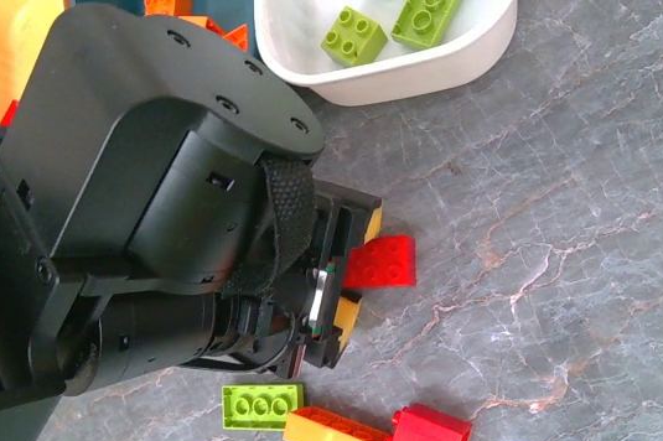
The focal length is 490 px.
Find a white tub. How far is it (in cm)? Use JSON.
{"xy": [293, 27], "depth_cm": 33.3}
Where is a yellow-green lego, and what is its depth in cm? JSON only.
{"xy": [254, 408], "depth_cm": 34.8}
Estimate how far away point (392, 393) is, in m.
0.321
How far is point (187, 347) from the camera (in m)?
0.182
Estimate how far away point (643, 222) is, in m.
0.271
